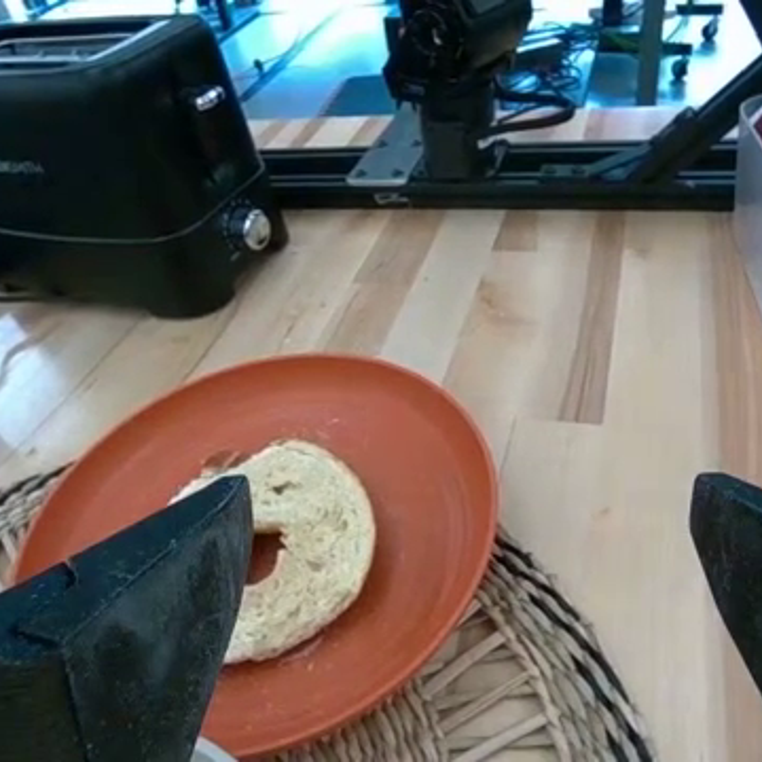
Operator: find the forward offset of the round bagel at (286, 525) from the fingertips along the gripper's pointing direction
Give it in metres.
Robot: ~0.147 m
Operator: What planar nudge makes the fingers point straight at the round bagel at (286, 525)? Give it in metres.
Robot: 0.061 m to the left; 0.093 m down
